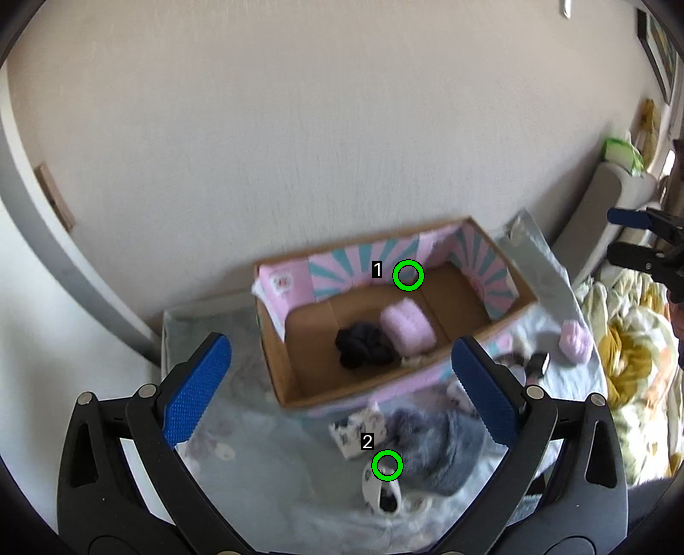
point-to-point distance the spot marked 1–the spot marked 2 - 26.8 centimeters
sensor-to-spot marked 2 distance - 22.9 centimeters
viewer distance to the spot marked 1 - 39.0 centimeters
